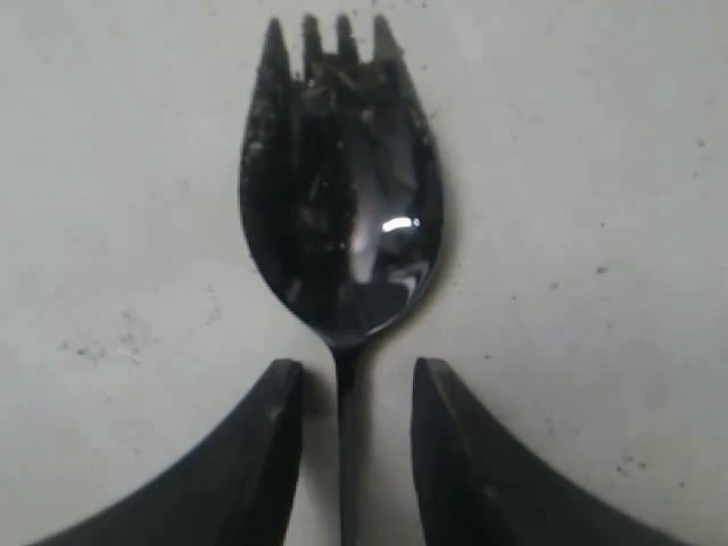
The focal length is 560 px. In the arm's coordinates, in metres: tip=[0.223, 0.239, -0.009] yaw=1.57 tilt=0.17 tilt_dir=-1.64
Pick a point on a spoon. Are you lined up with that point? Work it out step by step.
Spoon: at (341, 215)
Going straight down, the gripper lands at: (361, 393)
Error right in the image ≈ -0.004 m
Error up in the image ≈ 0.041 m
Image right, in the arm's axes = (cos(yaw), sin(yaw)) = (cos(1.57), sin(1.57)) = (0.001, 1.000)
Image up, in the arm's axes = (-sin(yaw), cos(yaw)) = (-1.000, 0.001)
Move = error right × image right + error up × image up = -0.004 × (0.001, 1.000) + 0.041 × (-1.000, 0.001) = (-0.041, -0.004) m
New position = tip + move = (0.223, 0.239) + (-0.041, -0.004) = (0.182, 0.235) m
Distance to move = √((-0.041)² + (-0.004)²) = 0.041 m
Lined up (within 0.02 m)? 0.041 ≥ 0.02, so no
